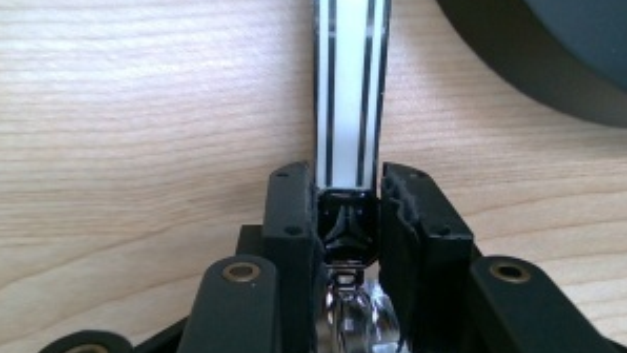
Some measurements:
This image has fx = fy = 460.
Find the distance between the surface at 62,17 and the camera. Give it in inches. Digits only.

4.4

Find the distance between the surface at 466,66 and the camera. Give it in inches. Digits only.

4.9

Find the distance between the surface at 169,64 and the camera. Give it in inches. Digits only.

4.5

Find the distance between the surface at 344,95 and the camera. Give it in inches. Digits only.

3.7

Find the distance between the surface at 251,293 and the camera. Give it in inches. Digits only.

2.7

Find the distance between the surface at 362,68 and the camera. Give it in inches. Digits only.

3.7

